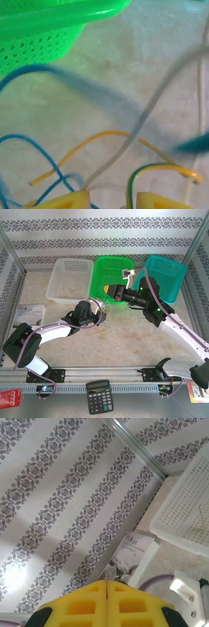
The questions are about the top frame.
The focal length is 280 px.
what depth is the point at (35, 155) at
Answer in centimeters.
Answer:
21.5 centimeters
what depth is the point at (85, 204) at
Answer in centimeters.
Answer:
8.1 centimeters
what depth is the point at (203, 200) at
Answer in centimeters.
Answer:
23.9 centimeters
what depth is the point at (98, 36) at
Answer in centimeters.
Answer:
30.6 centimeters
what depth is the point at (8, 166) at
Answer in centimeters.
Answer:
20.5 centimeters
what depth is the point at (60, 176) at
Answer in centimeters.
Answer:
21.3 centimeters
